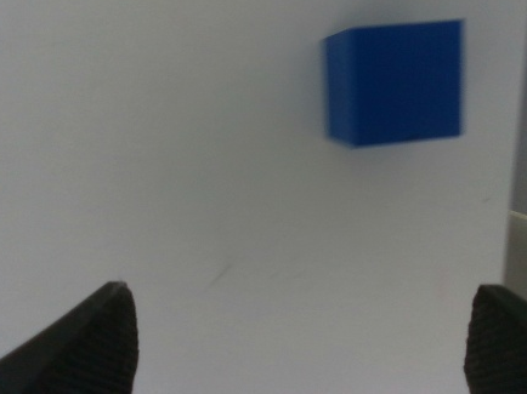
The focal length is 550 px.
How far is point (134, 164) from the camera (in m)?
0.272
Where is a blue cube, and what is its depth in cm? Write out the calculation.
Position in the image: (391, 62)
Endpoints: (391, 26), (399, 141)
Size in pixels = sqrt((399 - 391)**2 + (141 - 26)**2) = 115 px
Real size ~ 4.8 cm
Distance = focal length * real size / size in pixels = 550 * 4.8 / 115 = 23.0 cm
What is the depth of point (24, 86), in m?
0.260
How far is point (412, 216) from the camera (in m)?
0.301
